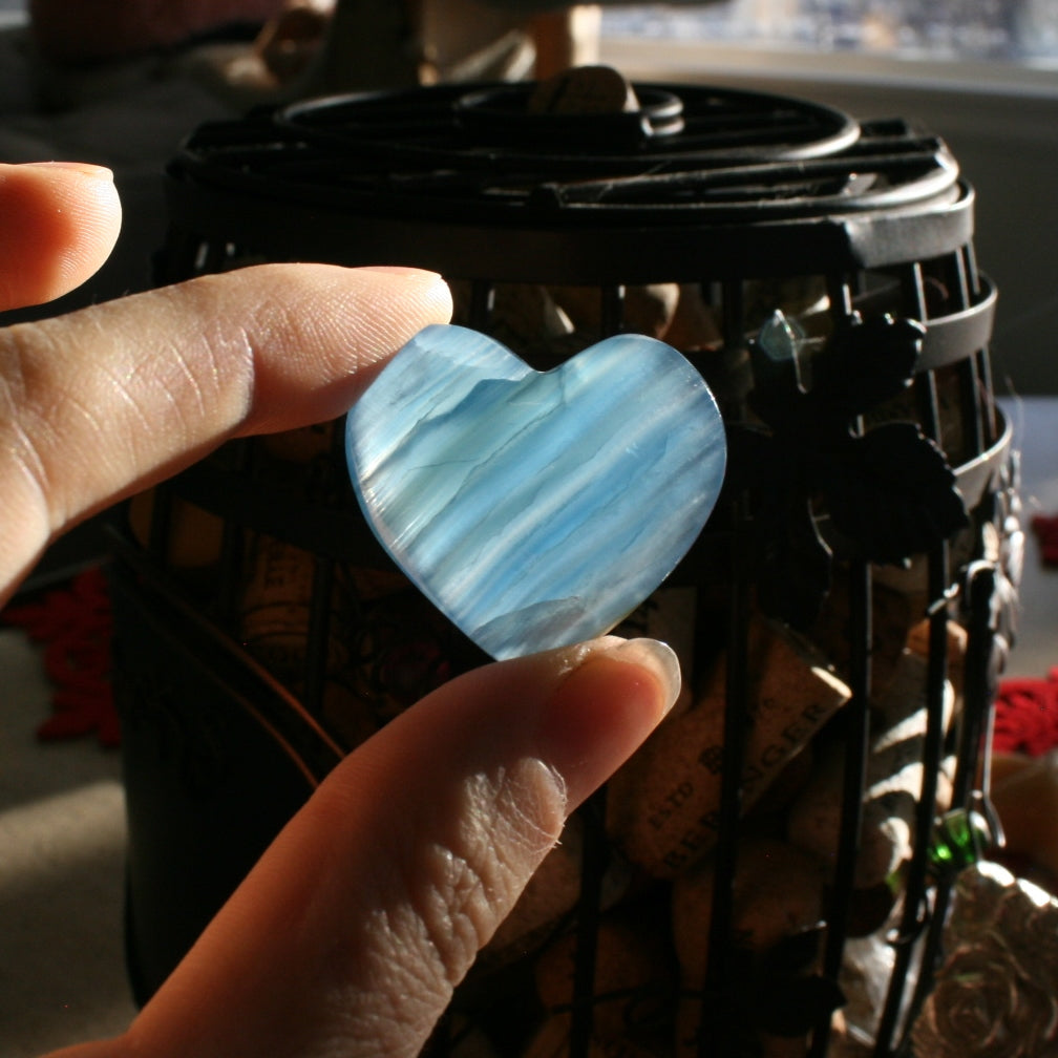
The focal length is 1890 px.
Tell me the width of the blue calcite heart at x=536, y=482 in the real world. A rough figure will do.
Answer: Approximately 4cm.
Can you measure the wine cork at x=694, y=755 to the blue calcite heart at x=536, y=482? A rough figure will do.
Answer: That's roughly 7cm.
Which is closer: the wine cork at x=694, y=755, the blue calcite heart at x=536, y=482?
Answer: The blue calcite heart is the nearer one.
